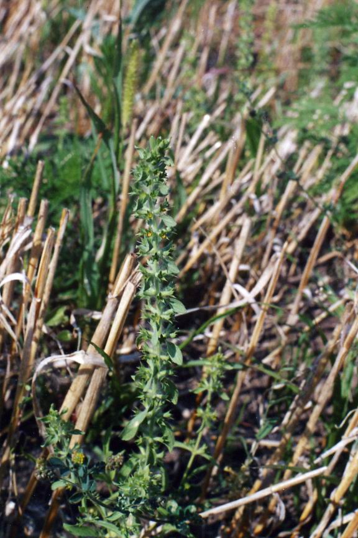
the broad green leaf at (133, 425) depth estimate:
515 millimetres
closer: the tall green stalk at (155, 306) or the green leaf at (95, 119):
the tall green stalk
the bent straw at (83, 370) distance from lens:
564 millimetres
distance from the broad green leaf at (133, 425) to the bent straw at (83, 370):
66 millimetres
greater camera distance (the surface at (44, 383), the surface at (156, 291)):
the surface at (44, 383)
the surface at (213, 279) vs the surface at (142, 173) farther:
the surface at (213, 279)
